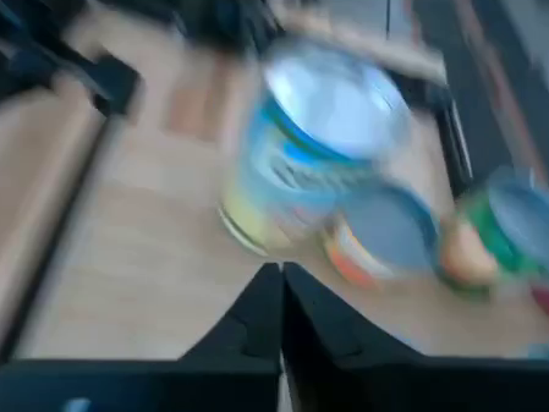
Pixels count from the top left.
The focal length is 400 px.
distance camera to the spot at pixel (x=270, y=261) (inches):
9.0
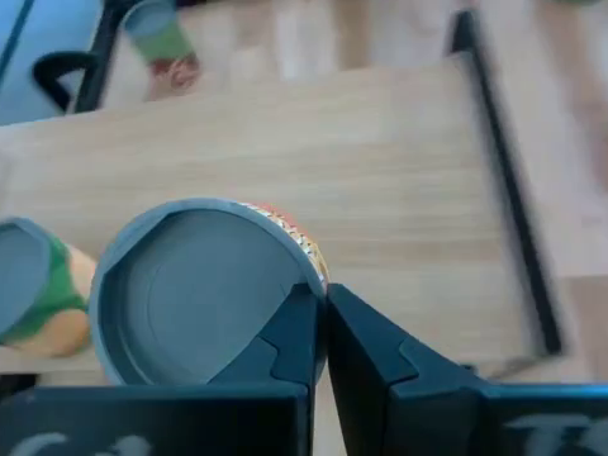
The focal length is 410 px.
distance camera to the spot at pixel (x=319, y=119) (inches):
10.7
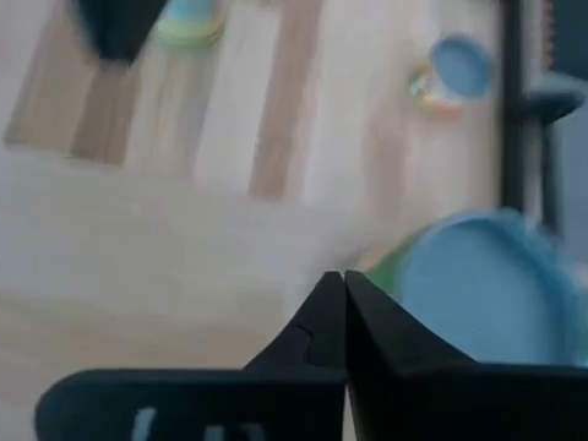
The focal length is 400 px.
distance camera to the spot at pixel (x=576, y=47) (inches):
15.2
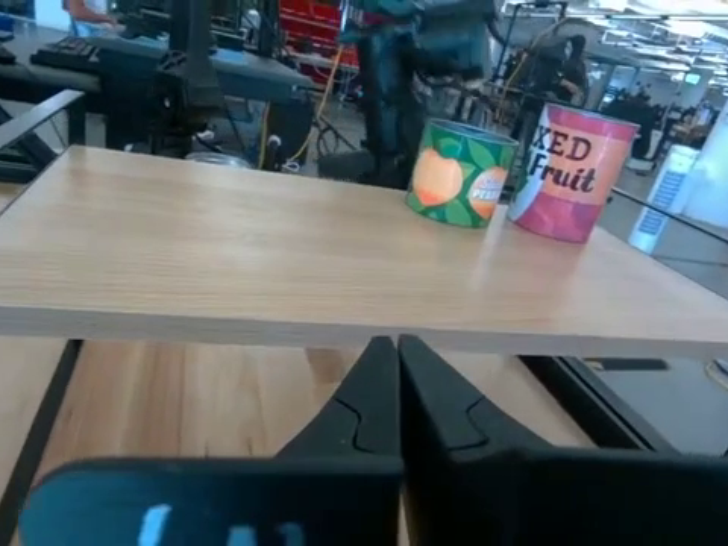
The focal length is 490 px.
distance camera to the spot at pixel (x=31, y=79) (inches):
37.1
